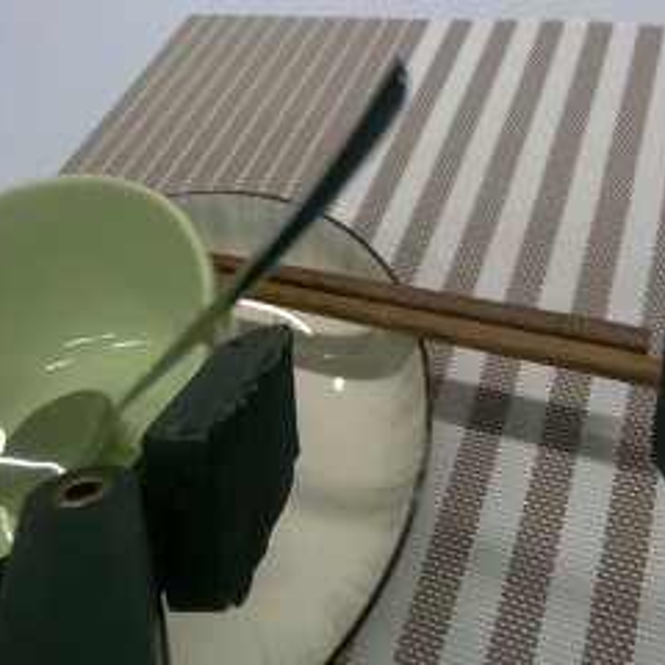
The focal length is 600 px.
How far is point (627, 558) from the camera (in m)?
0.159
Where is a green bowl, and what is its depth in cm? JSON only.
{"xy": [20, 308], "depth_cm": 18.6}
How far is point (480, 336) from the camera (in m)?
0.158
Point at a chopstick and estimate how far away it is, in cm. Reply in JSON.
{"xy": [580, 342], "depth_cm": 15.3}
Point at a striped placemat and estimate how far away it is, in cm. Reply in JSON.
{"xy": [544, 195], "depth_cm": 23.1}
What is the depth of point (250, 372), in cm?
8.1
